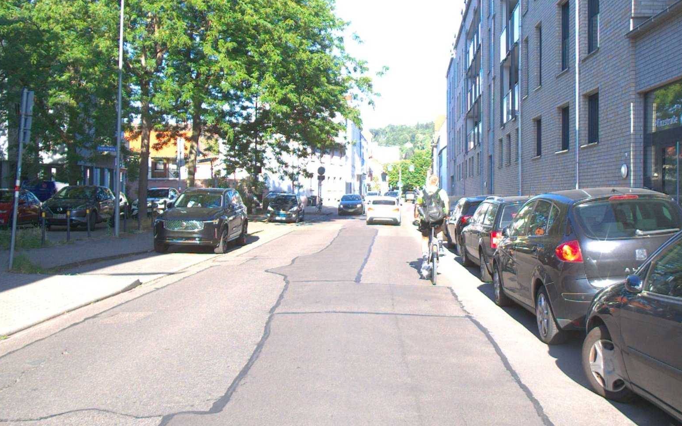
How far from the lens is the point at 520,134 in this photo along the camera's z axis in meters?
25.8

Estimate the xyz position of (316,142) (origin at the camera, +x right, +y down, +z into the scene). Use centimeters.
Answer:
(-119, -326, 3430)

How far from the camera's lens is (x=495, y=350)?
7.12 m

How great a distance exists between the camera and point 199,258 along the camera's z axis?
1861 cm

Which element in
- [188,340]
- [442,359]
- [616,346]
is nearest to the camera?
[616,346]

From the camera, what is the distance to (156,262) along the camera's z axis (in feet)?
56.0

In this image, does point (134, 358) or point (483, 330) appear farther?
point (483, 330)

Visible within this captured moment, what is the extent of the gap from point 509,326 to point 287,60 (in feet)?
69.8

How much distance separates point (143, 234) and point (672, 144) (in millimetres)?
18167

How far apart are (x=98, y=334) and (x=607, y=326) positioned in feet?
18.2

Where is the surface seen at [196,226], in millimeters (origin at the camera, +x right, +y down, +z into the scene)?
(-3947, 344, 19604)

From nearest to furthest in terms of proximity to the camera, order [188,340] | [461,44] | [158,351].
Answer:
[158,351]
[188,340]
[461,44]

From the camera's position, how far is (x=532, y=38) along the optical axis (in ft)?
78.3

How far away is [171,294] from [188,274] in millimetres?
3275

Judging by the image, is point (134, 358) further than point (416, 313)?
No

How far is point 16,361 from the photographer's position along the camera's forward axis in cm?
698

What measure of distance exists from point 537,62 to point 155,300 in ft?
55.4

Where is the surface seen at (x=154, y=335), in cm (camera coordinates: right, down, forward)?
(-209, 130, 808)

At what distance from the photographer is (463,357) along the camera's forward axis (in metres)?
6.76

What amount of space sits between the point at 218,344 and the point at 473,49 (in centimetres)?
4084

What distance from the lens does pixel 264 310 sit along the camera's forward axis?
959 cm

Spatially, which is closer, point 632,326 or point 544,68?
point 632,326

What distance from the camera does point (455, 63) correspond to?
64045 mm
